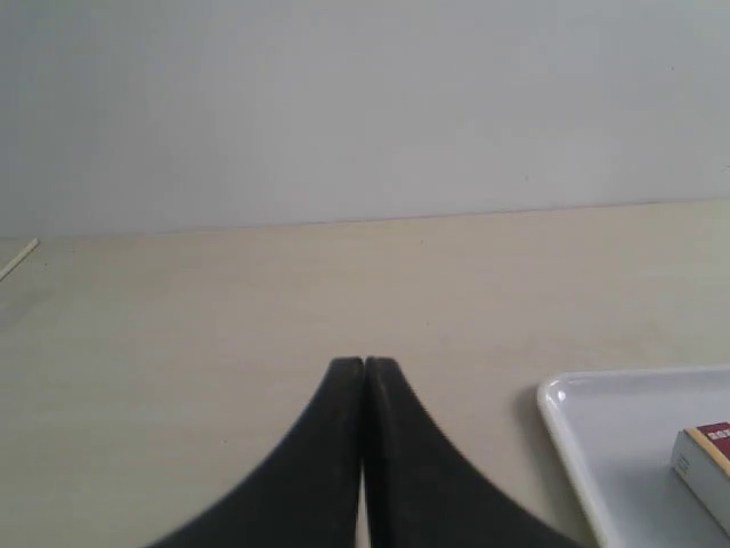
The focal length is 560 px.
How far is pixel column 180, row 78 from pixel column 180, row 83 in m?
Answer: Approximately 0.006m.
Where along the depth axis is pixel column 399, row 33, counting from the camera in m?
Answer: Depth: 0.578m.
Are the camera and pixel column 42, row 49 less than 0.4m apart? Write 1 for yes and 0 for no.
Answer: 0
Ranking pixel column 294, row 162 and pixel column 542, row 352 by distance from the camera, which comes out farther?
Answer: It would be pixel column 294, row 162.
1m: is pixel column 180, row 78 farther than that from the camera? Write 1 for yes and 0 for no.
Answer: 0
